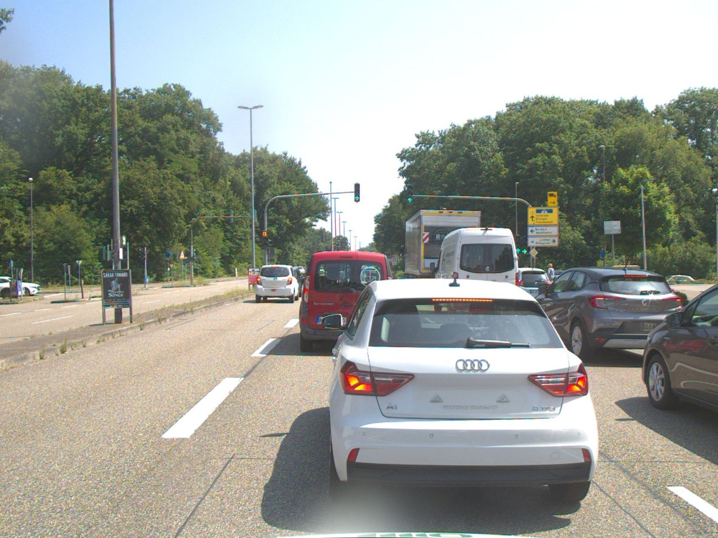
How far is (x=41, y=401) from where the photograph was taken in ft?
26.9

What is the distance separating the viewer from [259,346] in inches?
548

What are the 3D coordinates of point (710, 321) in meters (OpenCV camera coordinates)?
(3.56, 0.50, 7.25)

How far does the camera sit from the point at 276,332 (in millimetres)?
16811

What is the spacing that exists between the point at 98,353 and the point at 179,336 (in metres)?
3.10

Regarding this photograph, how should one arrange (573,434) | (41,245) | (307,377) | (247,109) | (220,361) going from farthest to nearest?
(41,245) → (247,109) → (220,361) → (307,377) → (573,434)

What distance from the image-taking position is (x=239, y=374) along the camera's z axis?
1018 centimetres

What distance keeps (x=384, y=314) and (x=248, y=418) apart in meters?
3.21

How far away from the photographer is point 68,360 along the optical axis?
456 inches

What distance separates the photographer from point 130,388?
9144 millimetres

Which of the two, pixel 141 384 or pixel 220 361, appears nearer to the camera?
pixel 141 384

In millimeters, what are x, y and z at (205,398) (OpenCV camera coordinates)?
(-1750, 1410, 8314)

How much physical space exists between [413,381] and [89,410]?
15.3ft

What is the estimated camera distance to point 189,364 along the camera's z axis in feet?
37.3

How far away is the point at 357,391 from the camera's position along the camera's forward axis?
14.4ft

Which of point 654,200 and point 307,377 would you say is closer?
point 307,377

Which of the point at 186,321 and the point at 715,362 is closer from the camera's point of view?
the point at 715,362

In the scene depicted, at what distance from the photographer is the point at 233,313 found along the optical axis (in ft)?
77.7

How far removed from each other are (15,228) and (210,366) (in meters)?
74.3

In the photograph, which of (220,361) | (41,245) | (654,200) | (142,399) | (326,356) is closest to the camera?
(142,399)

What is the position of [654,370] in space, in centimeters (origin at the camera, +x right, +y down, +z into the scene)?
(342, 112, 831)

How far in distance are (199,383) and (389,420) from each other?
5.68m

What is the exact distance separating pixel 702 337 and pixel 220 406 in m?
5.04
